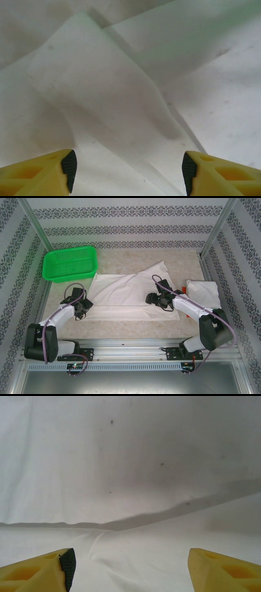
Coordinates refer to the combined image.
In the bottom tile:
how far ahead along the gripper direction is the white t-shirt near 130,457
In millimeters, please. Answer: 79
